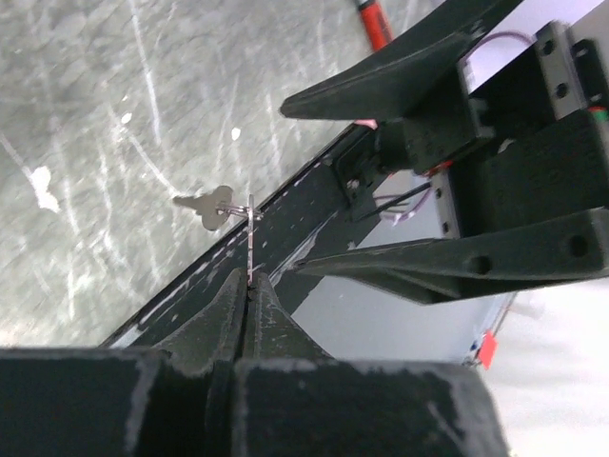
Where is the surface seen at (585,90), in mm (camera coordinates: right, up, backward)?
(110, 54, -170)

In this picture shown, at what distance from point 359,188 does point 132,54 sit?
0.298 meters

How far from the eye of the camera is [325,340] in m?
0.496

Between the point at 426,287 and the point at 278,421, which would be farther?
the point at 426,287

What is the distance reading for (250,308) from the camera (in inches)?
4.08

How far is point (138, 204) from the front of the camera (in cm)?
32.6

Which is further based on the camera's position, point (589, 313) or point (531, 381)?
point (531, 381)

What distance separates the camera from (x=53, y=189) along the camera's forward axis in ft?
0.918

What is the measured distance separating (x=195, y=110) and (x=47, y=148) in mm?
128

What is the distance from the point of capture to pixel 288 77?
43.4cm

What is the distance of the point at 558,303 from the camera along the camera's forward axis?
112.9 cm

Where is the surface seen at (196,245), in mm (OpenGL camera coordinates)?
(-98, -15, -367)

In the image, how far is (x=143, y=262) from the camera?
1.087ft

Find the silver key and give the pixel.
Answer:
(250,239)

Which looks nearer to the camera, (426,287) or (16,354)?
(16,354)

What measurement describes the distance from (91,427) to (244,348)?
5.3 cm

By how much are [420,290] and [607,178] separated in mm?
93

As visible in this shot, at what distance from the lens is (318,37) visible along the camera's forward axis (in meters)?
0.462
